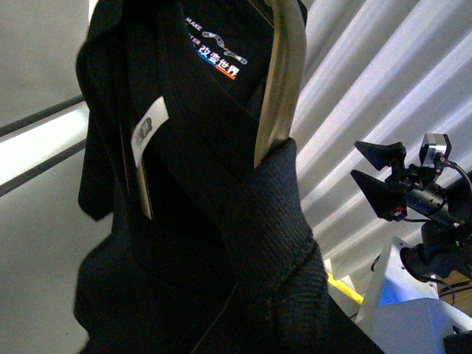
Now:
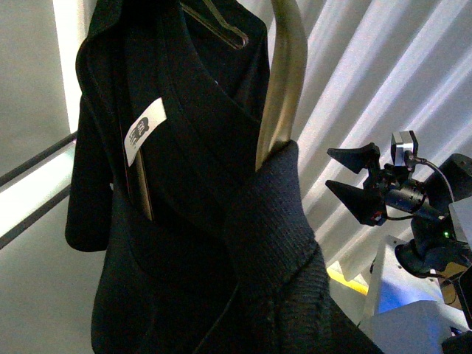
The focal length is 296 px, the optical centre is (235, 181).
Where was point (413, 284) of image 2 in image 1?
[413, 285]
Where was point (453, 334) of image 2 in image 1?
[454, 332]
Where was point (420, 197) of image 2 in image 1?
[440, 201]
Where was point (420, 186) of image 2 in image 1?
[442, 191]
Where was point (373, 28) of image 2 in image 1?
[412, 32]
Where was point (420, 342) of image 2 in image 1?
[420, 335]
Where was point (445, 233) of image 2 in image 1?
[456, 241]
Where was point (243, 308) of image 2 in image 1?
on the gripper
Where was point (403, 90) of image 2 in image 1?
[429, 100]
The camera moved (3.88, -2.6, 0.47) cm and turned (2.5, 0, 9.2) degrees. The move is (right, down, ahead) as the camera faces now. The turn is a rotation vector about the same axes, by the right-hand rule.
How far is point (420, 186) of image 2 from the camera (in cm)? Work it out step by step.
Match in image 1: (442, 191)
Lens distortion: small
Corrected for the turn = (442, 191) rotated by (-2.5, 0, -9.2) degrees = (442, 171)
Shift in x = 442 − 420 = 22 px
Pixels from centre = 442 − 235 = 207 px
Depth = (focal length × move right − pixels from centre × move ahead) / shift = (296 × 3.88 − 207 × 0.47) / 22 = (1148.48 − 97.29) / 22 = 1051.19 / 22 = 47.8 cm
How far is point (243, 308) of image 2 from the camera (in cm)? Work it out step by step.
Match in image 1: it moves with the camera, so can't triangulate
Depth by eye ≈ 6.3 cm
